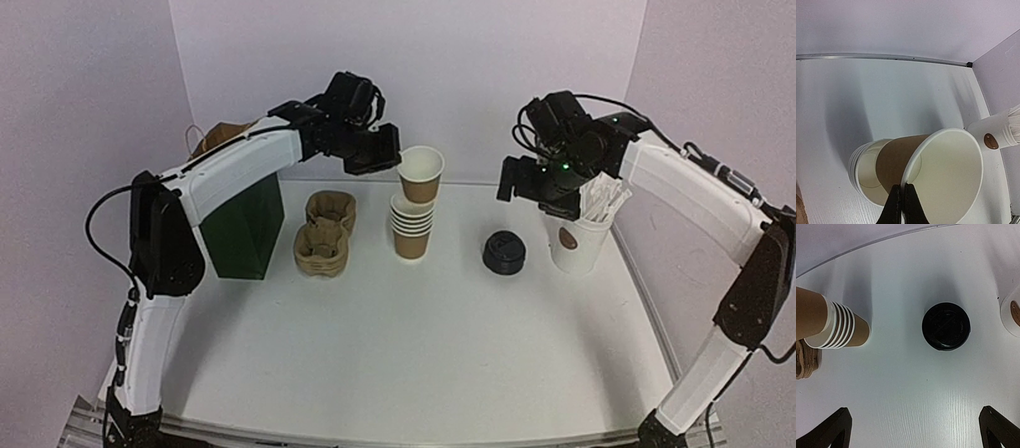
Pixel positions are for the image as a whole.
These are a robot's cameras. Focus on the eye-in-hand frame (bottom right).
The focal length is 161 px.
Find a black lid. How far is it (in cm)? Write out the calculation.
Position in the image: (946, 326)
Edges: (922, 326), (970, 326)
Span in pixels = 970 - 922 = 48 px
True span: about 8.8 cm
Distance = focal length * true span / span in pixels = 161 * 8.8 / 48 = 29.5 cm
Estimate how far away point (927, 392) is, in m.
0.32
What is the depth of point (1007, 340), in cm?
29.7
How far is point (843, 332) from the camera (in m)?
0.25
